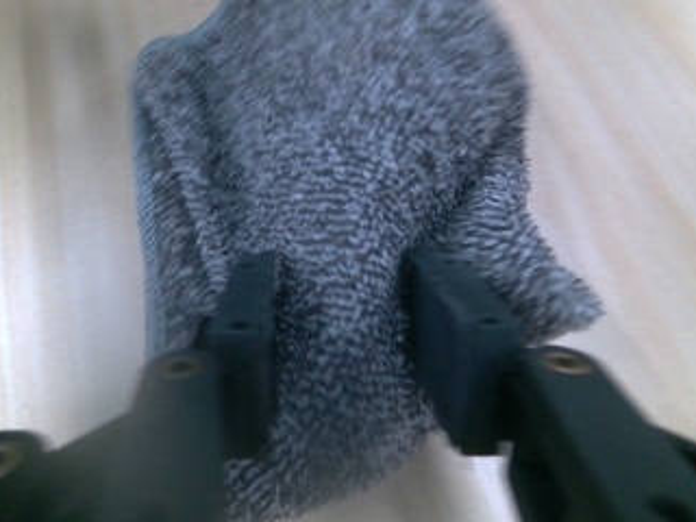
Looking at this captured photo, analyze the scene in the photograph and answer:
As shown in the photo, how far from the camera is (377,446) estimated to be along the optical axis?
0.09m

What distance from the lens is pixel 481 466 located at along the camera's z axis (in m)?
0.12

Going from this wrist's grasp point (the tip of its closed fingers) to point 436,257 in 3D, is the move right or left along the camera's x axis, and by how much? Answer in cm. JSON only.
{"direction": "right", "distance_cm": 2.0}

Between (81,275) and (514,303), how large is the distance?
0.430 feet

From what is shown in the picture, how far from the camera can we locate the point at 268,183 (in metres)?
0.11

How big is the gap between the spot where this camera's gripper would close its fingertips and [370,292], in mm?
20

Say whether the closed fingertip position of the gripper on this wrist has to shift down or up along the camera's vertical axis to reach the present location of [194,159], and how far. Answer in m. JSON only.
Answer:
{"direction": "up", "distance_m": 0.034}

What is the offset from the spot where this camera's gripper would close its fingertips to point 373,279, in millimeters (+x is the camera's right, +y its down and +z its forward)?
(7, -3, -18)

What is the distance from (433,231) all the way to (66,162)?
140mm

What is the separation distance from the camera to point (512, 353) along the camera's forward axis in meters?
0.07

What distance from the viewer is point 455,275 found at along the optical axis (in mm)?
89

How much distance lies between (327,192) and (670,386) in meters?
0.10

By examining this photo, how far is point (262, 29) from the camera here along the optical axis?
146 mm

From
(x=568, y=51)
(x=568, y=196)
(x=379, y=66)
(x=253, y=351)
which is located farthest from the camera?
(x=568, y=51)

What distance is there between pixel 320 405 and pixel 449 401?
0.02m

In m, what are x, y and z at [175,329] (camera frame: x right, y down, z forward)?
(-0.038, 0.015, 0.101)

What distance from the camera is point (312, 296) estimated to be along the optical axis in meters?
0.09

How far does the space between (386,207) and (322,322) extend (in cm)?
2.9

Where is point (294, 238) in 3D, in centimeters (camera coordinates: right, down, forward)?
(-1.2, -0.5, 10.1)

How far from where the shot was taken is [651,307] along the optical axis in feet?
0.45

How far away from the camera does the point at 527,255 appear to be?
9.8cm

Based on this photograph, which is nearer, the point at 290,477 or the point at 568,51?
the point at 290,477

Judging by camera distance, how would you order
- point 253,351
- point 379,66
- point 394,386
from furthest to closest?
point 379,66, point 394,386, point 253,351

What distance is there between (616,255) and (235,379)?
0.387 feet

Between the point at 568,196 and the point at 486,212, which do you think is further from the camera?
the point at 568,196

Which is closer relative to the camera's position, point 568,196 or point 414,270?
point 414,270

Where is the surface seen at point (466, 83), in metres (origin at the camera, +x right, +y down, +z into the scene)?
(0.030, -0.046, 0.125)
